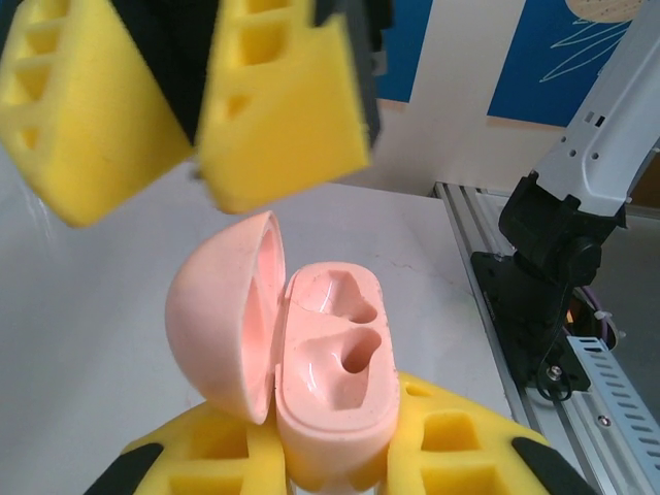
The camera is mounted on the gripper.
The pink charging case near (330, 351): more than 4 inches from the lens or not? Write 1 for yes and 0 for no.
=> 0
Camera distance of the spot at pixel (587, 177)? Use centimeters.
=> Somewhere near 32.5 centimeters.
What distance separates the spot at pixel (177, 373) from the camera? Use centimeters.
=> Its depth is about 33.2 centimeters.
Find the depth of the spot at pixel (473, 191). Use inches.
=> Depth: 27.1 inches.
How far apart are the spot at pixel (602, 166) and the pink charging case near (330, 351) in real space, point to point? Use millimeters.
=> They're about 337 millimeters apart.
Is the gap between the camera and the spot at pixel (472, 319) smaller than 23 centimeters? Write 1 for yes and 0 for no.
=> 0
